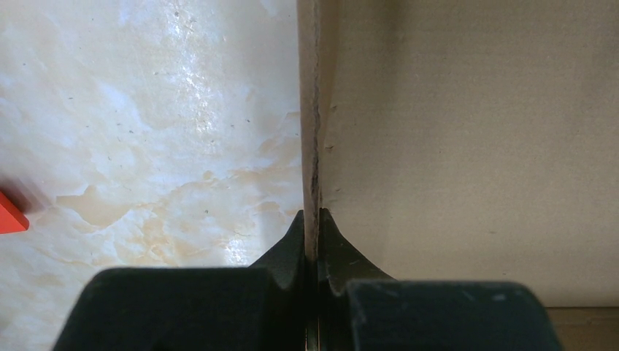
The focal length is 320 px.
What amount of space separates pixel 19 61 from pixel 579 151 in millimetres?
251

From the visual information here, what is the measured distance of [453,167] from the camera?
0.480 ft

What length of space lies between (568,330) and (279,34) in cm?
23.5

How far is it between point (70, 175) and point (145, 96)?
7.4 centimetres

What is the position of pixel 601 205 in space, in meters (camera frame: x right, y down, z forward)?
(0.143, 0.015, 0.156)

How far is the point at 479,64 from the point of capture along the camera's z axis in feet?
0.399

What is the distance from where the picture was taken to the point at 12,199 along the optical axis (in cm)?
18.5

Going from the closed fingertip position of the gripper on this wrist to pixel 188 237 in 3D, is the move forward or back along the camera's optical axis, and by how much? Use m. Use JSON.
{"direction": "forward", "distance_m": 0.046}

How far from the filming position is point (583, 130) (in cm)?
13.4

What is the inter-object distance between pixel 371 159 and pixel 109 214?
0.520 ft

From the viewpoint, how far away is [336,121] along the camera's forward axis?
135 mm

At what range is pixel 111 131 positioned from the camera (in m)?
0.155

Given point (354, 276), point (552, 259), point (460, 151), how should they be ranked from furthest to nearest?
1. point (552, 259)
2. point (460, 151)
3. point (354, 276)

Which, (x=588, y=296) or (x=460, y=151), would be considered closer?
(x=460, y=151)

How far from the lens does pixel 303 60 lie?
0.411 ft

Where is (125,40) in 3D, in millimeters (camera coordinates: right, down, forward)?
(-78, -56, 129)

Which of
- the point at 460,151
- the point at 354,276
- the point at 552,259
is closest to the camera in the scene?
the point at 354,276

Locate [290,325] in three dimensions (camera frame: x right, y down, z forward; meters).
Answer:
(-0.004, 0.024, 0.051)

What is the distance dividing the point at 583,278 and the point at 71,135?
294 mm

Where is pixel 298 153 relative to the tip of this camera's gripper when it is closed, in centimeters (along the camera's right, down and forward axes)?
(-0.8, -3.0, 0.6)

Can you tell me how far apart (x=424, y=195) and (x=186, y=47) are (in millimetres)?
126

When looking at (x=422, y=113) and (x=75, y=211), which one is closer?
(x=422, y=113)

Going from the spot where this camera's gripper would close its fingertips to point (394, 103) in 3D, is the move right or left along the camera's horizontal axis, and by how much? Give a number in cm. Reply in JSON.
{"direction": "right", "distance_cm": 3.3}

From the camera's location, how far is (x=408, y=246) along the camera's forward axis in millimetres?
173

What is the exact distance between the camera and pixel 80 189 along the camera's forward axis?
0.178m

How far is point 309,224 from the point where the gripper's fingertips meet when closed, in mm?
31
